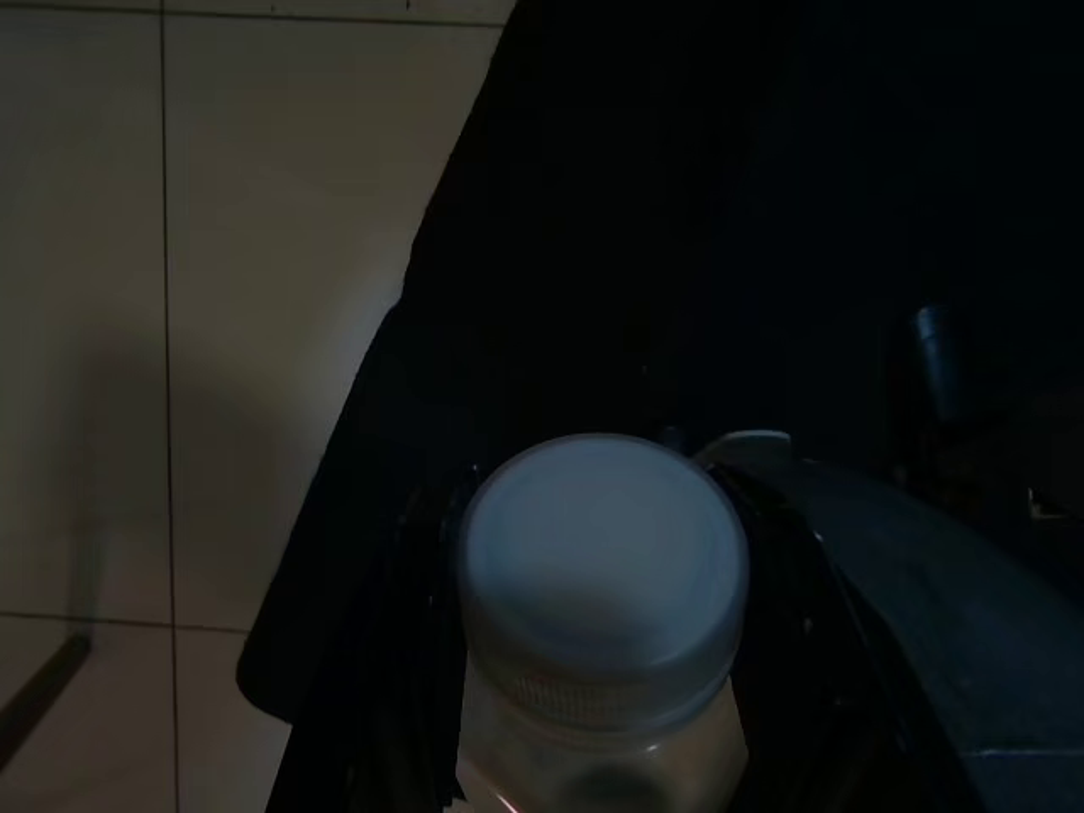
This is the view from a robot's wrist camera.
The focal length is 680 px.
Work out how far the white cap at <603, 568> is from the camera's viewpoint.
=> 3.1 inches.
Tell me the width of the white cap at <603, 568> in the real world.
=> 1.3 inches.
